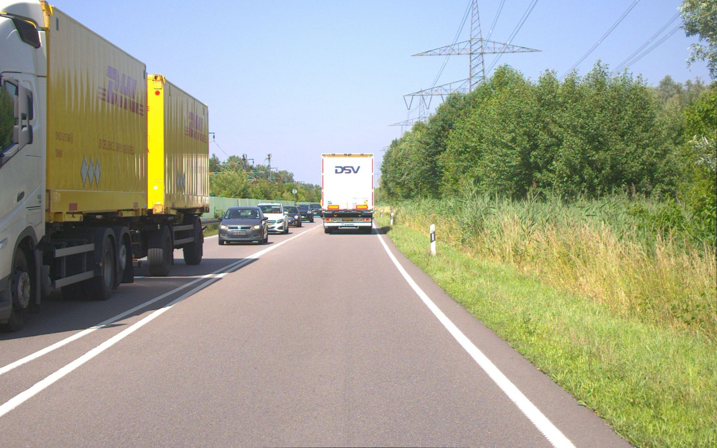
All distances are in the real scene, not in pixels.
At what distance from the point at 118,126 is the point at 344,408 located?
436 inches

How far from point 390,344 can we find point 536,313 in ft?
11.1

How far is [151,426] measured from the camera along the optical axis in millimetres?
8764

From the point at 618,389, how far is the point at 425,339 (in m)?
4.46

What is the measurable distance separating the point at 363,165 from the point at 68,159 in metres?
45.8

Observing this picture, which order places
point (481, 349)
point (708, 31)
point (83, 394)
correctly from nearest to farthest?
1. point (83, 394)
2. point (481, 349)
3. point (708, 31)

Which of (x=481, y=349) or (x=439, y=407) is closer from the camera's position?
(x=439, y=407)

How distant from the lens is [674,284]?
15.1 meters

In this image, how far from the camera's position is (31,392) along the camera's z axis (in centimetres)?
1021

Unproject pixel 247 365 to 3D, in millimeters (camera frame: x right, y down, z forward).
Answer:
(-1032, 1372, 12098)

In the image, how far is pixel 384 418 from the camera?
9.06 metres

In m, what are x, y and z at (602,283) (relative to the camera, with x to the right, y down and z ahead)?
(3.63, 0.94, 18.85)

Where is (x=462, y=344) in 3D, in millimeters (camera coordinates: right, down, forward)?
(1146, 1342, 13778)

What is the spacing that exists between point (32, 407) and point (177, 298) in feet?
36.3

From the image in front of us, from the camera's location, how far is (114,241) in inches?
800

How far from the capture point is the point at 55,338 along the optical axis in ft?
47.0

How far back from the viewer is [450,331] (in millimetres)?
15322

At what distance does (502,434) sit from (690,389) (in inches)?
70.7

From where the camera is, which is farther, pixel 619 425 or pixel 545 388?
pixel 545 388

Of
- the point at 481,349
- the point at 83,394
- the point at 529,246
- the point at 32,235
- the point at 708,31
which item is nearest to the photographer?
the point at 83,394

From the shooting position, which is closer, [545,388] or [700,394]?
[700,394]

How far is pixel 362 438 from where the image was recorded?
329 inches

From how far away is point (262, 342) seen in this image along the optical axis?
14.1m
